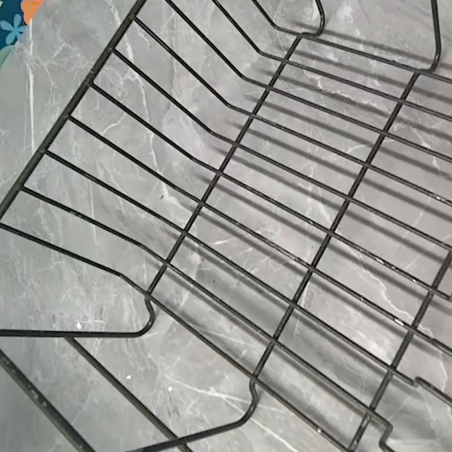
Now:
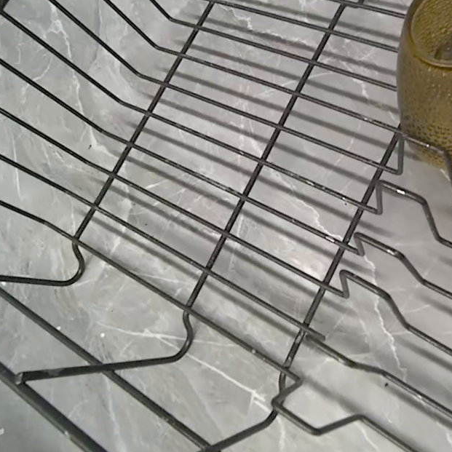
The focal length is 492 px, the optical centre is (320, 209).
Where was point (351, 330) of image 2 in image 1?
[416, 413]
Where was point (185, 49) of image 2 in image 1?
[257, 109]
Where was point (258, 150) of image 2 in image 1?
[326, 217]
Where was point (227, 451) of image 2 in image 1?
out of view
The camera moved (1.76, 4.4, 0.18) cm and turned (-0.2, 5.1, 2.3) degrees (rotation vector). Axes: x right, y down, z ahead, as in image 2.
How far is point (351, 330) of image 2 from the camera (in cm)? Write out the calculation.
In image 1: (416, 413)
Lens distortion: small, but non-square pixels can throw off triangulation
Estimated depth ≈ 29.9 cm
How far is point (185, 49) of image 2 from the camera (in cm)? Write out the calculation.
In image 1: (257, 109)
Lens distortion: small, but non-square pixels can throw off triangulation
Estimated depth ≈ 40.9 cm
